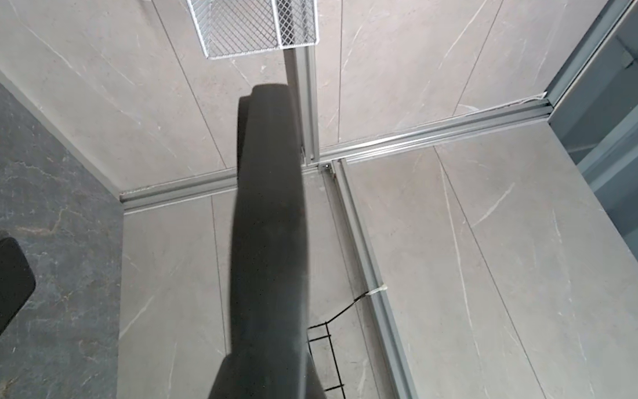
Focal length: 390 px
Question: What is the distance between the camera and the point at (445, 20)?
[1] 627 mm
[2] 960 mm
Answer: 1

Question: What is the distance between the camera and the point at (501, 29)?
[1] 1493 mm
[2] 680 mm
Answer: 2

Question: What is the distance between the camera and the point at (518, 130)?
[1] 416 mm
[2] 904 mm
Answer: 2

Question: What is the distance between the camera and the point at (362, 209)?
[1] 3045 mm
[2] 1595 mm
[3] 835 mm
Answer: 3

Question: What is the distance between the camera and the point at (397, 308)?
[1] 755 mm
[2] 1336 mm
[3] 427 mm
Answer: 1

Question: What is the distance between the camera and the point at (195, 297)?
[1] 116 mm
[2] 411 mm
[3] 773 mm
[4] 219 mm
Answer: 3

